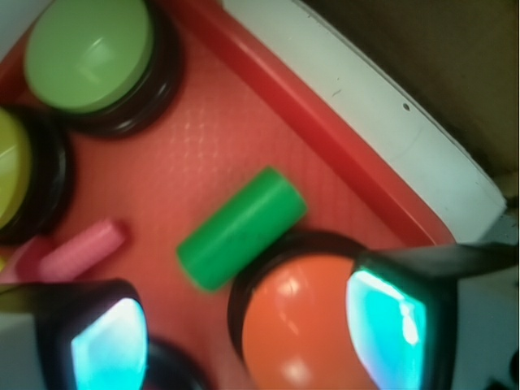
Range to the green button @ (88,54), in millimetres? 122 mm
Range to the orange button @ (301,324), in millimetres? 110 mm
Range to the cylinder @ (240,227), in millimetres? 118 mm
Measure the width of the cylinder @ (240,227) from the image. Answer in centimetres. 2.8 cm
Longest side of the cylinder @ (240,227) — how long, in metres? 0.061 m
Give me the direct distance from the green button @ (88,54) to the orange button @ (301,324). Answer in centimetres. 15.7 cm
